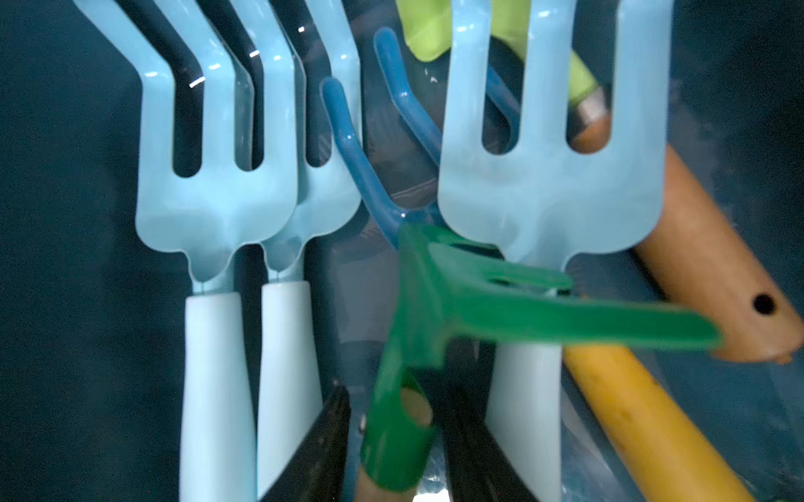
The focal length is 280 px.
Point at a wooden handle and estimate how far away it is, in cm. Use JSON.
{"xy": [704, 277], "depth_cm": 8.3}
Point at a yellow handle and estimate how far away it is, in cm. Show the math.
Location: (643, 418)
Edge pixels: (620, 457), (680, 408)
Apparent span = √((680 − 620)² + (457 − 408)²) = 77 px
Physical span ≈ 2.1 cm
Depth = focal length × physical span / apparent span = 280 × 2.1 / 77 = 7.6 cm
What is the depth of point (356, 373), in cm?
11.1
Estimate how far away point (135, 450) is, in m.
0.095
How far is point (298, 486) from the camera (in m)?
0.059
